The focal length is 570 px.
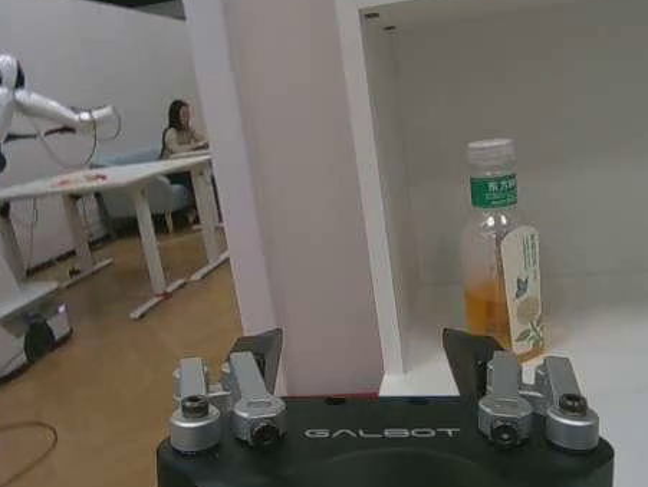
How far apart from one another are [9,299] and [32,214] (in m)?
1.670

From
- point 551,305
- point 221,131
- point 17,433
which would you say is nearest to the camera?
point 551,305

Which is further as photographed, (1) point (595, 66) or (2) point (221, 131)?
(2) point (221, 131)

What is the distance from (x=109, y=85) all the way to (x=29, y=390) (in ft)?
11.299

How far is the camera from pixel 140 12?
5.501 metres

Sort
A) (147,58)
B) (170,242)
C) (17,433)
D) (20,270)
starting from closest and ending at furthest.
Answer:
(17,433) < (20,270) < (170,242) < (147,58)

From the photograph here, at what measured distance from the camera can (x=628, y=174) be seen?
0.661 m

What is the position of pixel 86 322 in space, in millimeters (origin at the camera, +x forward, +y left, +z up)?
(3134, 1295, -430)

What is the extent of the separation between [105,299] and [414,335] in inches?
127.14

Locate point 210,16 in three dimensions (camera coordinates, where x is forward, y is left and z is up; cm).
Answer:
(71.7, 14.6, 29.2)

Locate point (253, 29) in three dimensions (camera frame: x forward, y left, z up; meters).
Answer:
(0.716, 0.090, 0.275)

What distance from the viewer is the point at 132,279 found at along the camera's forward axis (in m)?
3.835

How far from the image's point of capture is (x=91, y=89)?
15.961 ft

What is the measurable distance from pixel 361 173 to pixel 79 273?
13.155ft

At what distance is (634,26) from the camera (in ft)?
2.021

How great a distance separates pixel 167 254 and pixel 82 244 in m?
0.603

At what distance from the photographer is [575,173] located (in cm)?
67.4

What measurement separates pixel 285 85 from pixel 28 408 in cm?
208.1

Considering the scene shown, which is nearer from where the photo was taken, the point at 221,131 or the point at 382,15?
the point at 382,15

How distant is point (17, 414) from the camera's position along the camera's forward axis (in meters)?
2.225

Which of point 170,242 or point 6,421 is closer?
point 6,421

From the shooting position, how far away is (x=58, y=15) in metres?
4.609

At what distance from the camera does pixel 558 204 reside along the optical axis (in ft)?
2.259
